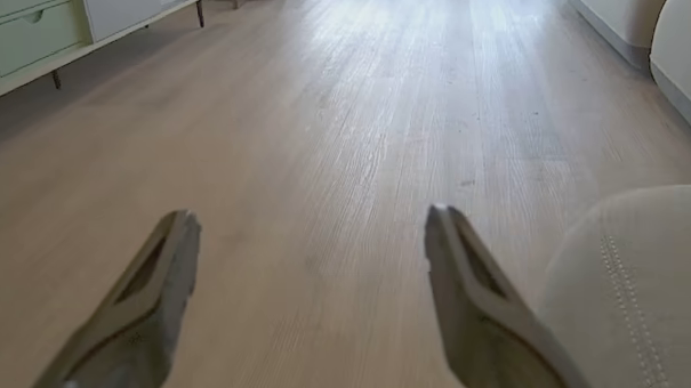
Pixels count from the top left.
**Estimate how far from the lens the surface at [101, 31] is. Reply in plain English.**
About 1822 millimetres from the camera.

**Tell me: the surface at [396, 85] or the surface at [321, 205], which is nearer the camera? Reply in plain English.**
The surface at [321, 205] is closer.

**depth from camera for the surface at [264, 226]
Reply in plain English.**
Depth: 1101 millimetres.

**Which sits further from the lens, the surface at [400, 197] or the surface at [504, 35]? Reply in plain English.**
The farther one is the surface at [504, 35].

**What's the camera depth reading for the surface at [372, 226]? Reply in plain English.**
The surface at [372, 226] sits about 1082 millimetres away.

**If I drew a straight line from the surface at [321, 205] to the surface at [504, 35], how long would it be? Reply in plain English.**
Straight line: 1297 millimetres.

